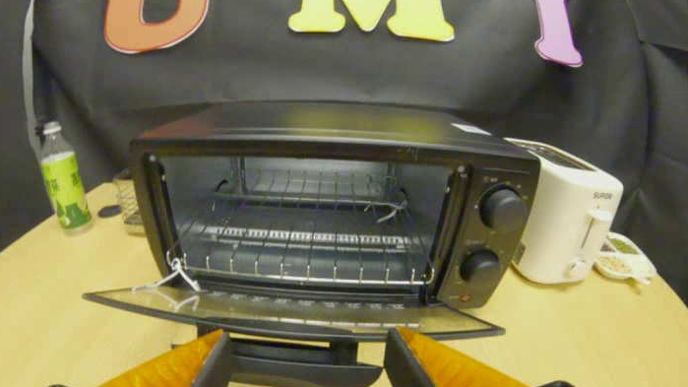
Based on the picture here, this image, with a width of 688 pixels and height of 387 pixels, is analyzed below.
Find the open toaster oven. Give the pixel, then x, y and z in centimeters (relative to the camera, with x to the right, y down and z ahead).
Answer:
(321, 208), at (-3.2, 2.4, 44.4)

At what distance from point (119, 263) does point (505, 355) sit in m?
0.465

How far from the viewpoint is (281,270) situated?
30.4 centimetres

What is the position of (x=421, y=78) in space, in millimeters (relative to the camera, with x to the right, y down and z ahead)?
(163, -270, 596)

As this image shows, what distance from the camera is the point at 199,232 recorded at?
320mm

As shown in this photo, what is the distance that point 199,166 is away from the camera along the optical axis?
32.5 cm

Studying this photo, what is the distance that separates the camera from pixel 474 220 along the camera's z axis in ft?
0.765

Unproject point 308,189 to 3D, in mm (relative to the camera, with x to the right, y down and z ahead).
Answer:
(-52, -7, 466)

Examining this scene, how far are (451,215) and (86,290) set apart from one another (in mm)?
403

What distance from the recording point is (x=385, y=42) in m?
0.570

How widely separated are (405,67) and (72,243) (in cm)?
70.3

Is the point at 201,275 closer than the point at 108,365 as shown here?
No

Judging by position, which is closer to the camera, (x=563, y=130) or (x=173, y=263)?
(x=173, y=263)

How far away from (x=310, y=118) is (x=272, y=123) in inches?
1.79

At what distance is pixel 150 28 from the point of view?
497 millimetres

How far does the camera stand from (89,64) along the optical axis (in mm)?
491

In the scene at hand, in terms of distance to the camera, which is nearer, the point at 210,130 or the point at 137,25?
the point at 210,130

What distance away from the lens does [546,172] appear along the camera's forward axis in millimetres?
313
